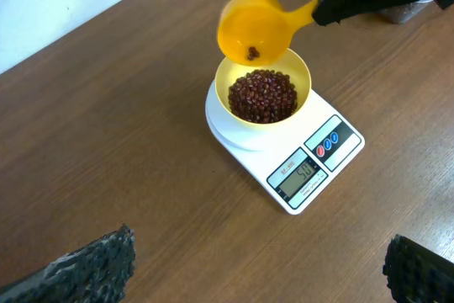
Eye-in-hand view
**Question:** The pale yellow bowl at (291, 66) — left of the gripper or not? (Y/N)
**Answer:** N.

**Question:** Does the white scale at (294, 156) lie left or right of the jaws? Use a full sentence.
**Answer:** To grasp the white scale at (294, 156), the jaws have to slide right.

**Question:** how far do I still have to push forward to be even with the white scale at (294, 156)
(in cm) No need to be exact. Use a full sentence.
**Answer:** The axial distance from the jaws to the white scale at (294, 156) is 26 cm.

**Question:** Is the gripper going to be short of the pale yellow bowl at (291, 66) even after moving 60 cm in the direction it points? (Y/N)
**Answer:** N.

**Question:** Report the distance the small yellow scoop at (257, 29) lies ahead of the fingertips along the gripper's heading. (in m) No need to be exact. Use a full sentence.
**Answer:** Along where the gripper points, the separation between its tips and the small yellow scoop at (257, 29) is 0.19 m.

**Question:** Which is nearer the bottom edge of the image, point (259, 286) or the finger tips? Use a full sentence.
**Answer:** Point (259, 286) is nearer the bottom of the image than the finger tips.

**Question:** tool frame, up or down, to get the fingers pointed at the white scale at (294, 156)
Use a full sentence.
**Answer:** For pointing at the white scale at (294, 156), the required vertical shift in gripper coordinates is down.

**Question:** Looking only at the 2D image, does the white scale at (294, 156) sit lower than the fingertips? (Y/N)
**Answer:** N.

